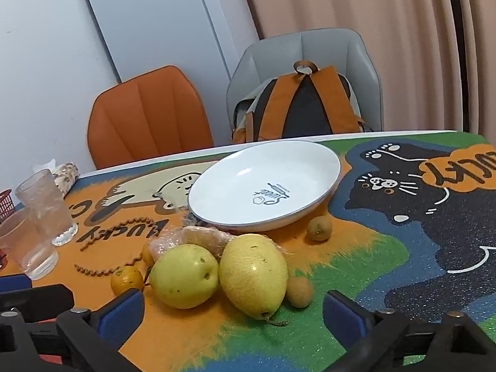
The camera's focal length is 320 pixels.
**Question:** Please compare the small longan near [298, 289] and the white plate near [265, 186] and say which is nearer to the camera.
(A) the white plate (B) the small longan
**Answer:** (B)

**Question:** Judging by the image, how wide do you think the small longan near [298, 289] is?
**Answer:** 2.4cm

